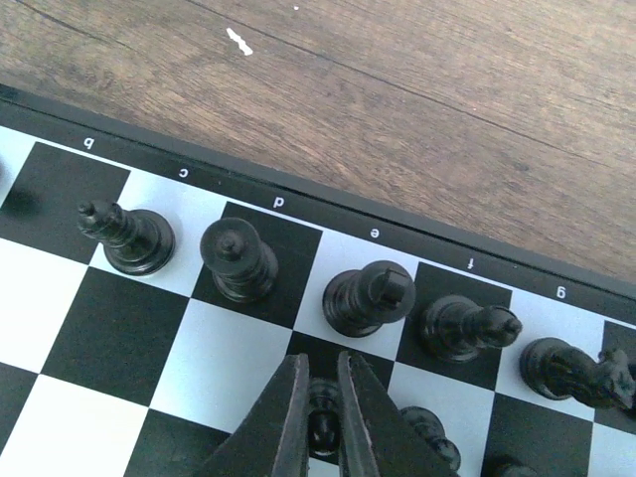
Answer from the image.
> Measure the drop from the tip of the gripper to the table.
3.4 centimetres
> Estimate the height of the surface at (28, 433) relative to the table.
1.7 centimetres
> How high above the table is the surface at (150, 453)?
1.7 centimetres
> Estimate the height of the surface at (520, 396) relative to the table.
1.7 centimetres
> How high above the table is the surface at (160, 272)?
1.7 centimetres
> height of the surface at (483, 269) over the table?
1.7 centimetres
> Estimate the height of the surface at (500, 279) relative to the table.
1.7 centimetres
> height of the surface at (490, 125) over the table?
0.0 centimetres
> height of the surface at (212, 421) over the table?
1.7 centimetres
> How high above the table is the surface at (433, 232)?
1.7 centimetres
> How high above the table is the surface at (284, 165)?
0.0 centimetres
